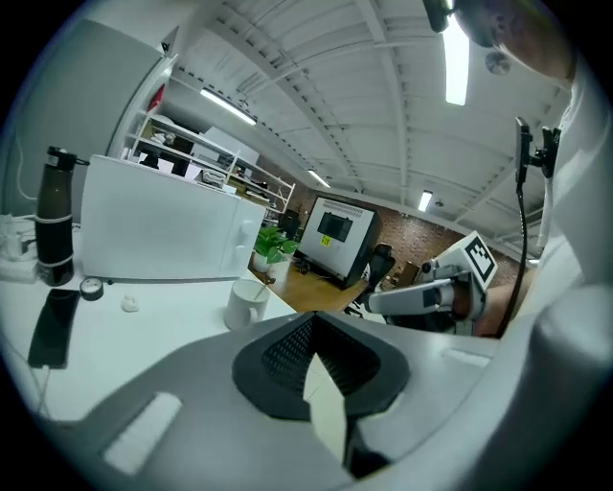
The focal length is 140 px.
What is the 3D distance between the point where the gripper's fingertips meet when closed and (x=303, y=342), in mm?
29

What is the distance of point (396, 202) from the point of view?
4119mm

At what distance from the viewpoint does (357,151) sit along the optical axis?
2.796m

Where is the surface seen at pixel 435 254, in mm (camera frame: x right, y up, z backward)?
(3672, -310, -3429)

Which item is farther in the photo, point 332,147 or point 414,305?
point 332,147

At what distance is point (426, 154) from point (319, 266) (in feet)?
9.185

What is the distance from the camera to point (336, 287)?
0.824 metres

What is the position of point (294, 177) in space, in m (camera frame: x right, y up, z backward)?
(-0.509, 2.294, -4.741)

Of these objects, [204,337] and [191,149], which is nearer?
[204,337]

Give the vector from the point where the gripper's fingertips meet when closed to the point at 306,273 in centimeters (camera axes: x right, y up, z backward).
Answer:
(-2.7, -12.2, -72.8)

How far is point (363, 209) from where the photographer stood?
0.776m

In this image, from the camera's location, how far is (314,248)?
921mm

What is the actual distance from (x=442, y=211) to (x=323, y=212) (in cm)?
449.6

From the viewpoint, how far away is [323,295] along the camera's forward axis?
0.649m

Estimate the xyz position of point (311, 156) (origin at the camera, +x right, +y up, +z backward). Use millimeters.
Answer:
(75, 2571, -3884)

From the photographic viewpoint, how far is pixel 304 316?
3.85 inches

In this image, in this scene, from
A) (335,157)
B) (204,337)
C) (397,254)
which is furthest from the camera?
(397,254)

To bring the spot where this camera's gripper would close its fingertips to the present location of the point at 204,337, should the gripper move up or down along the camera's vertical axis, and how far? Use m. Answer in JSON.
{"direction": "down", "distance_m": 0.123}

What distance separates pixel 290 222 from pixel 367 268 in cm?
189.4

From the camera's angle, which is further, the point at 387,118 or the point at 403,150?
the point at 403,150

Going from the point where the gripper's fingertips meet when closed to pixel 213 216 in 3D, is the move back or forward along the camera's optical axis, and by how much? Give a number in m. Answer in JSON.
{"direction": "forward", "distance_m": 0.207}

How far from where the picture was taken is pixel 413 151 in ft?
6.584

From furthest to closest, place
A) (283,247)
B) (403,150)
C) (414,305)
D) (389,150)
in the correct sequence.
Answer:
(389,150), (403,150), (283,247), (414,305)

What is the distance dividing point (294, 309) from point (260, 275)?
0.232 metres

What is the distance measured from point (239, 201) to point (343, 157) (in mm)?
3651

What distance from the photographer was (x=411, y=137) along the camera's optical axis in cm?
171.2

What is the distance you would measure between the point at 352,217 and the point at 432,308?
72.6cm
